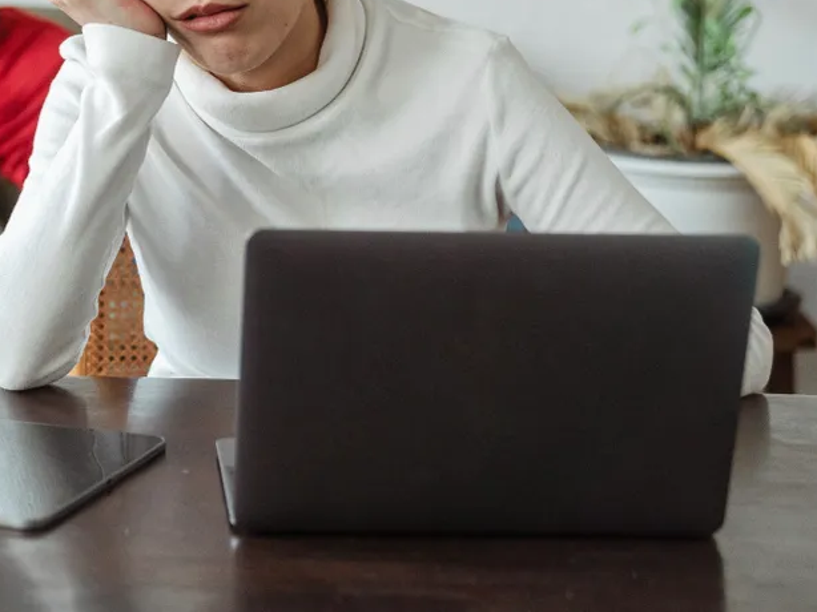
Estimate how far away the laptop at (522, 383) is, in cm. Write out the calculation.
Endpoints: (238, 380), (740, 387)
True size ≈ 27.0 cm
Size in the image = sqrt((740 - 238)^2 + (387 - 380)^2) = 502 px
Focal length ≈ 1660 px
Distance = focal length * true size / size in the image = 1660 * 27.0 / 502 = 89.3 cm
